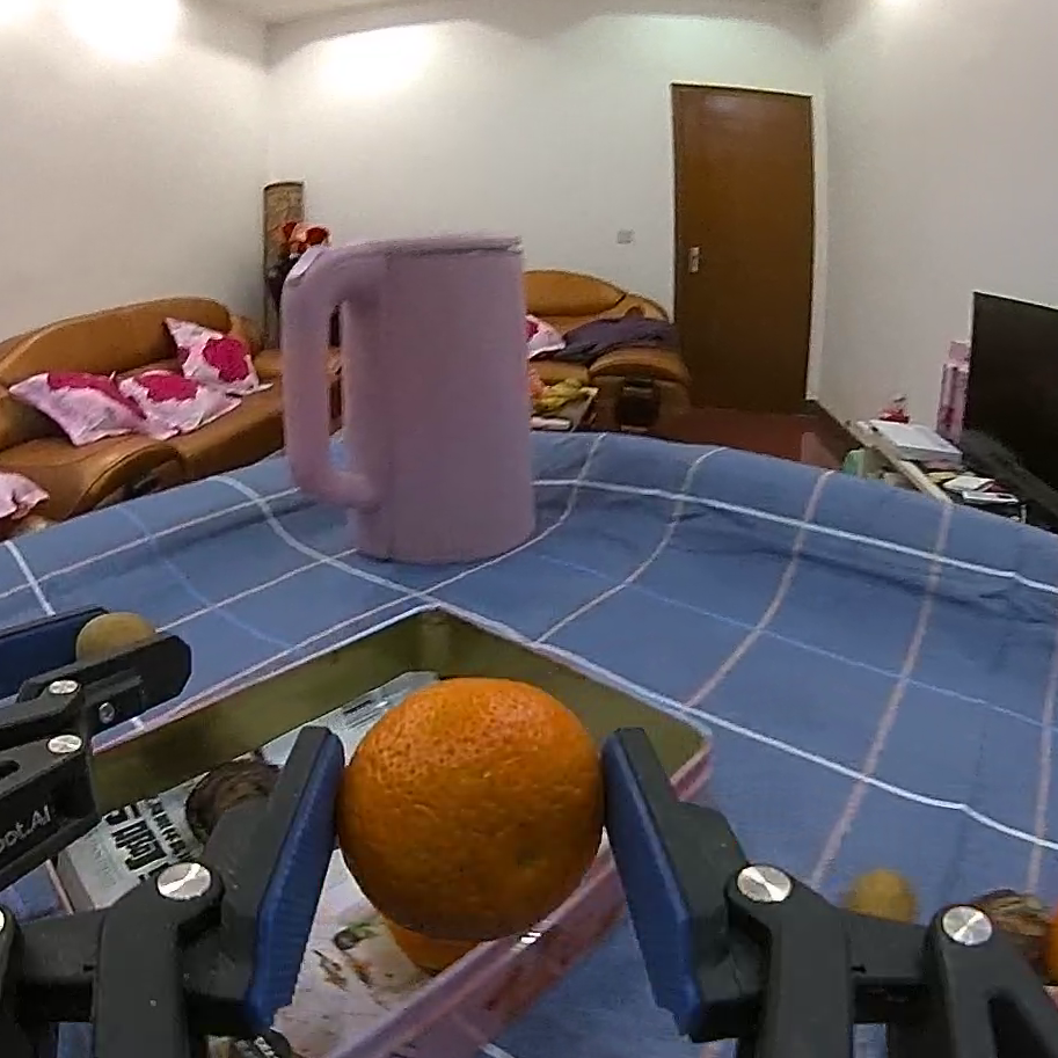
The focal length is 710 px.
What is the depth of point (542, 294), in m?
3.824
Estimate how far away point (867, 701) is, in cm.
30.8
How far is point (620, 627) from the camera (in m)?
0.386
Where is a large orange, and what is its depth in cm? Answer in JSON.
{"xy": [468, 807], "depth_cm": 10.1}
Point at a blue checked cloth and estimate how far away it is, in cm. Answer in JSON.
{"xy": [970, 702], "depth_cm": 29.5}
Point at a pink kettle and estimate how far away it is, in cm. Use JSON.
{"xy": [436, 482], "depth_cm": 46.1}
